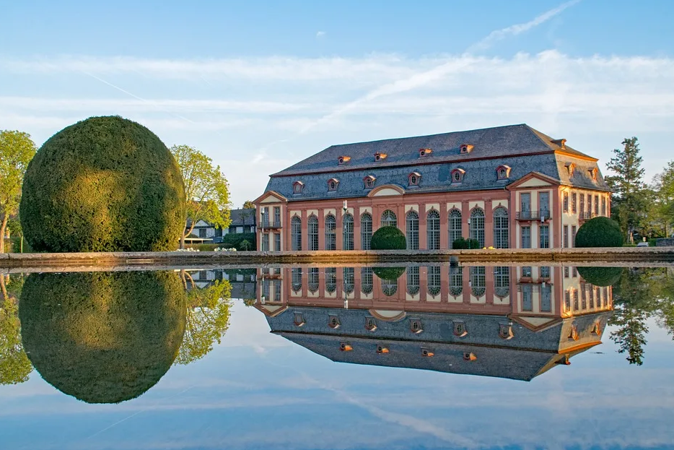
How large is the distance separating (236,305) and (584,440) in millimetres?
7881

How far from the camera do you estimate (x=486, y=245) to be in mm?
49887

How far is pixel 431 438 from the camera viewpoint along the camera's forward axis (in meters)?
3.25

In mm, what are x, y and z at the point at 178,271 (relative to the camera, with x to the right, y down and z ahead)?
(-5449, 1614, 22649)

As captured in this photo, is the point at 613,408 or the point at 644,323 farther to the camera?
the point at 644,323

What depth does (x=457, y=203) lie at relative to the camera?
51324 millimetres

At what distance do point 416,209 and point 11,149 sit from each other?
3279 cm

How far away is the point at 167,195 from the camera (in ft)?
103

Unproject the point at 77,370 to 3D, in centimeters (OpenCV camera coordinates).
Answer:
(-194, 109, 492)

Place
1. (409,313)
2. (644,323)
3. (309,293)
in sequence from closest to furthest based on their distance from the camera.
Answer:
(644,323), (409,313), (309,293)

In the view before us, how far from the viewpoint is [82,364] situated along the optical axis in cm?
515

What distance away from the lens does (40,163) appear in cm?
3014

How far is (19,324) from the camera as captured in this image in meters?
7.80

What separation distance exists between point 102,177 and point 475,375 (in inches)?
1103

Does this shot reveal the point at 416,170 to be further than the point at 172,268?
Yes

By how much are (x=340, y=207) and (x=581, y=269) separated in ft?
117

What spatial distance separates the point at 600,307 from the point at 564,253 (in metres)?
25.6

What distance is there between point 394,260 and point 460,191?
18360mm

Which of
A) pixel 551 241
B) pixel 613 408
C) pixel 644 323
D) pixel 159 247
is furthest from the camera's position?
pixel 551 241

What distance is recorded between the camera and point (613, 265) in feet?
84.9

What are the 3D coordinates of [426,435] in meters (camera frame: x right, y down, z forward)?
(0.44, 1.05, 3.29)

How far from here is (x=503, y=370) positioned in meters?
4.81
